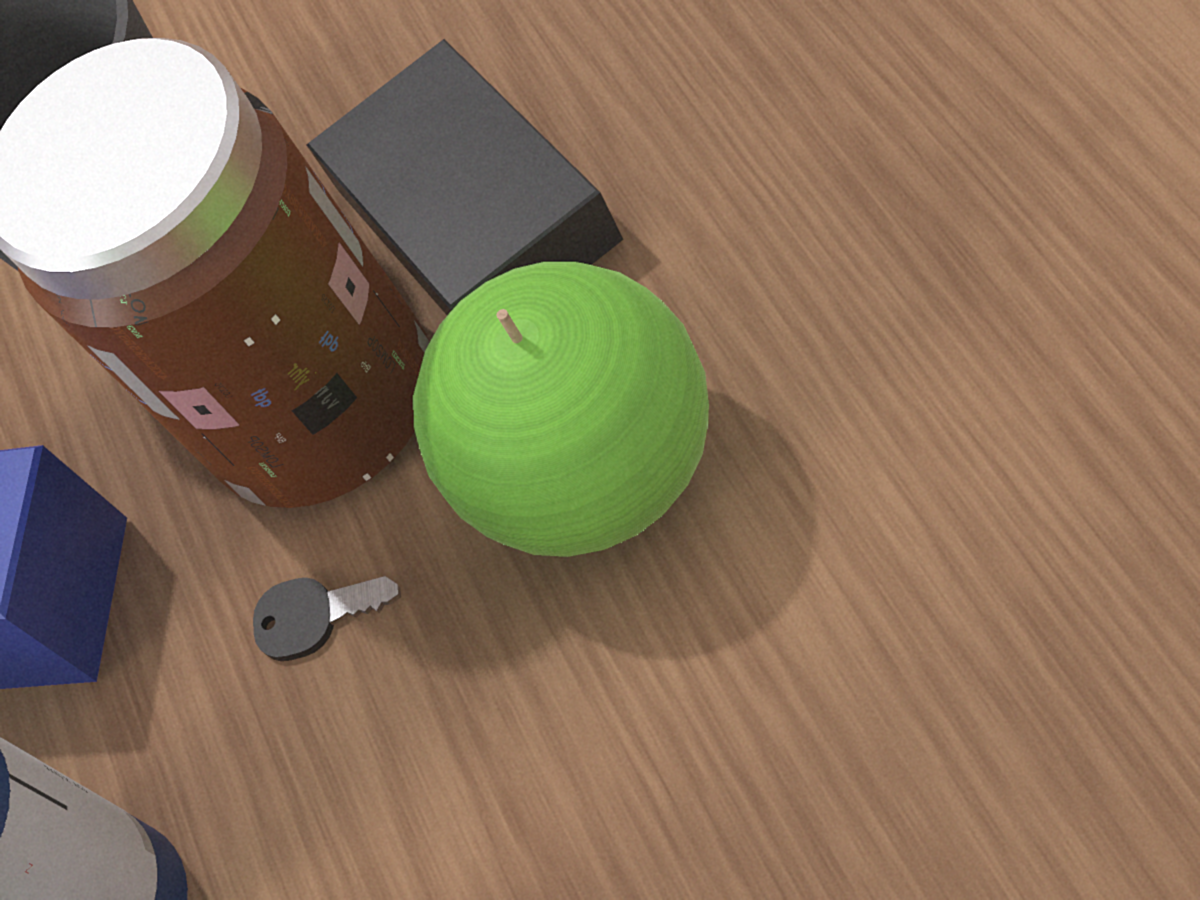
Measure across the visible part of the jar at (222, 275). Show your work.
Actual span ≈ 12.5 cm
Edge pixels: (35, 88), (399, 451)
Apparent span = √((399 − 35)² + (451 − 88)²) = 514 px
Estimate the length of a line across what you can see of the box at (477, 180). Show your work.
Actual span ≈ 5.1 cm
Edge pixels: (393, 254), (536, 129)
Apparent span = √((536 − 393)² + (254 − 129)²) = 190 px
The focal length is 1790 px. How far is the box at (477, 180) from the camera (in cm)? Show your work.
Depth = focal length × actual span ÷ apparent span = 1790 × 5.1 ÷ 190 = 48.0 cm
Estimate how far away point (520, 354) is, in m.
0.394
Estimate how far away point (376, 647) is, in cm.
44.4
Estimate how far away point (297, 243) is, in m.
0.402
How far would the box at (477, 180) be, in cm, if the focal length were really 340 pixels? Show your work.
Depth = focal length × actual span ÷ apparent span = 340 × 5.1 ÷ 190 = 9.1 cm
